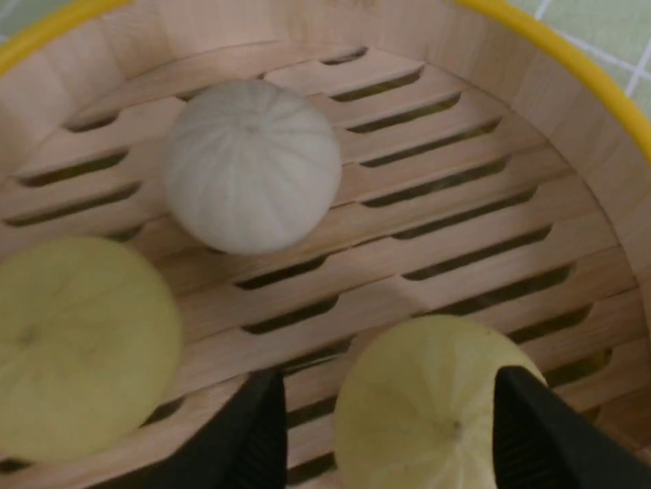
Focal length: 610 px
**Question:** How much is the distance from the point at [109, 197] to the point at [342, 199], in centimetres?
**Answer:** Close to 7.5 cm.

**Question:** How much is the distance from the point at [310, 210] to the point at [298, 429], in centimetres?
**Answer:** Close to 6.3 cm.

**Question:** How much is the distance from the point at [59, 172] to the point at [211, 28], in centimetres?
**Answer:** Close to 7.0 cm.

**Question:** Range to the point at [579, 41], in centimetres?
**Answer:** 27.4 cm.

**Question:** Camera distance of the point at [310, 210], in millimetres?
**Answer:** I'd say 180 mm.

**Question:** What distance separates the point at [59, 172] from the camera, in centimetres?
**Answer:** I'd estimate 21.1 cm.

